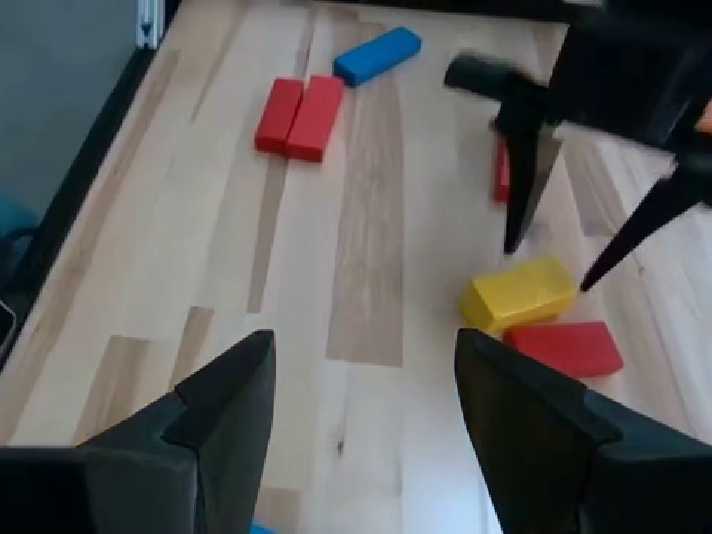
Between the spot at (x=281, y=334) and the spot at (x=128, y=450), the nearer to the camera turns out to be the spot at (x=128, y=450).
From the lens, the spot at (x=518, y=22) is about 20.3 in away.
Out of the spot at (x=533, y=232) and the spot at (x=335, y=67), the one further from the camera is the spot at (x=335, y=67).
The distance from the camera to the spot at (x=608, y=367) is 11.3 in.
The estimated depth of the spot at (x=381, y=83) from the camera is 17.2 in.
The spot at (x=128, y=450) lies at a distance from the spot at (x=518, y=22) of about 22.5 in.
